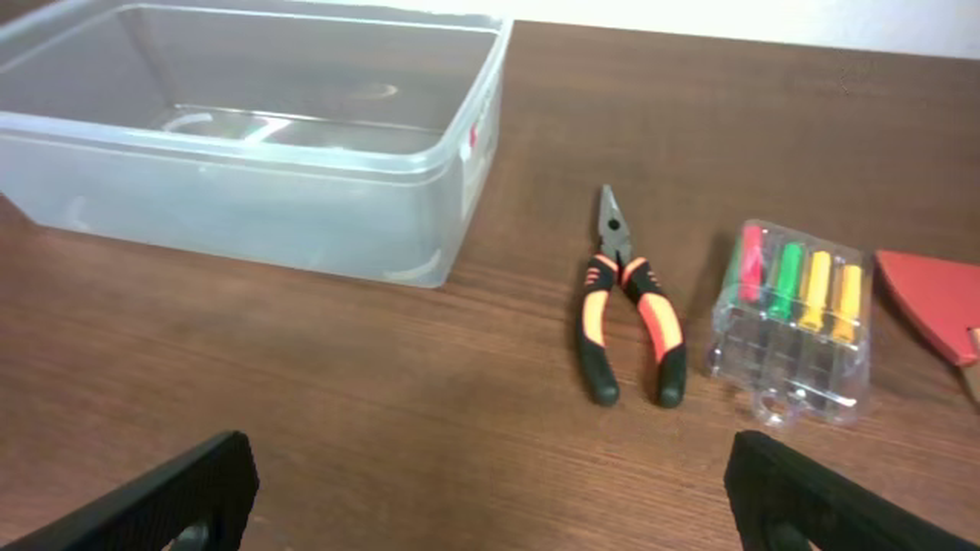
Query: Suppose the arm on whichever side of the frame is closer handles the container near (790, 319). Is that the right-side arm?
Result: Yes.
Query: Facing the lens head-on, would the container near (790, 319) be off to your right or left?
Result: Left.
